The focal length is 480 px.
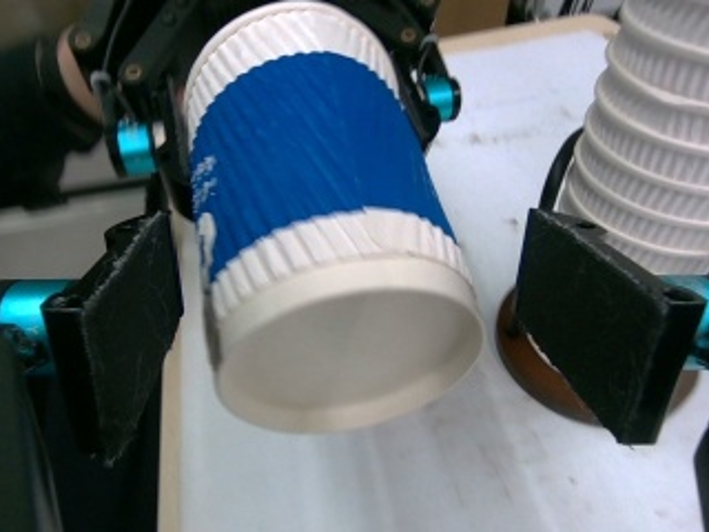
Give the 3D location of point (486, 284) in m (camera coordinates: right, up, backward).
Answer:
(0.090, -0.013, -0.341)

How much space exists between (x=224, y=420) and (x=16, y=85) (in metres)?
0.232

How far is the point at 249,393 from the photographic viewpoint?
0.105 meters

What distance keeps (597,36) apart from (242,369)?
67.4 cm

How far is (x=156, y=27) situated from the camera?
0.504 feet

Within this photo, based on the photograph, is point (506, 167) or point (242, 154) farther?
point (506, 167)

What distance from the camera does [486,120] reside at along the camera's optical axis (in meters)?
0.490

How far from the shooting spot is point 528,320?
0.106 metres

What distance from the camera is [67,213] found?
1483 mm

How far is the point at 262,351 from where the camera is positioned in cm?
9.6

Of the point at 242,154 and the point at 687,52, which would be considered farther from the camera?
the point at 687,52

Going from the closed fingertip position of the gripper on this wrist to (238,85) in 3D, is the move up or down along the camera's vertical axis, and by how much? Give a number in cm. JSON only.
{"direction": "up", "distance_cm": 5.6}

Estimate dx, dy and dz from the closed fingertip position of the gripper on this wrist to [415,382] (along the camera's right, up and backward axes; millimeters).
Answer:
(16, -20, -7)

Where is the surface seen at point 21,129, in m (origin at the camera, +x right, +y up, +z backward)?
(-0.206, 0.085, -0.278)

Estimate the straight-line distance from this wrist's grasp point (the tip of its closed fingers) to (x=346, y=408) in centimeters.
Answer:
2.9

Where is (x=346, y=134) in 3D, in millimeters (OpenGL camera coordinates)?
(-2, 30, -111)

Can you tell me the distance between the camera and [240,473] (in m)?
0.256

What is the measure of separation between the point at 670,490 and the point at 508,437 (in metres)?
0.074

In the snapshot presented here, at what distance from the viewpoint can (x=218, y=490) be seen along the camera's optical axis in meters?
0.249

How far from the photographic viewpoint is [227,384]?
10.1 centimetres

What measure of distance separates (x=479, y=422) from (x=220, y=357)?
0.694 feet

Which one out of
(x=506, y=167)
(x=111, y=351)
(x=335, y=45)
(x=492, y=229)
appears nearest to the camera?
(x=111, y=351)

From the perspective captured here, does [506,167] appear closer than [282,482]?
No

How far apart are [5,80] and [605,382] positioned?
332mm

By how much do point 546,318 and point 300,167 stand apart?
0.195ft

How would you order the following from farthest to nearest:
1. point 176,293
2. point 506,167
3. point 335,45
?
point 506,167
point 335,45
point 176,293

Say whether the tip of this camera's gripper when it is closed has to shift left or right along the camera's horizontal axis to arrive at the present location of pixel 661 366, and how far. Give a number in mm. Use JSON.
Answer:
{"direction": "right", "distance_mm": 46}
